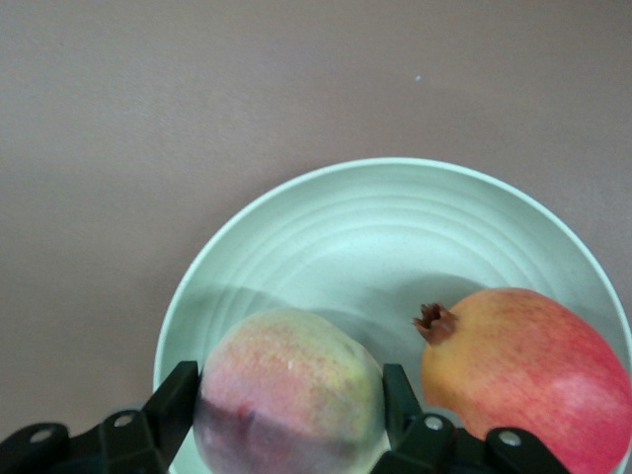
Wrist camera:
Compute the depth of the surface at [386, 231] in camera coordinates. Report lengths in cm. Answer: 19 cm
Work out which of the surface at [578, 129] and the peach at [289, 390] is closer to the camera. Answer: the peach at [289, 390]
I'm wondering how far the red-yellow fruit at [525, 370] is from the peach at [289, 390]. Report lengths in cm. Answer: 8 cm
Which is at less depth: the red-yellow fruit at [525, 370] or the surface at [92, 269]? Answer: the red-yellow fruit at [525, 370]
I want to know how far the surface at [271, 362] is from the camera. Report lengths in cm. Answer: 14 cm
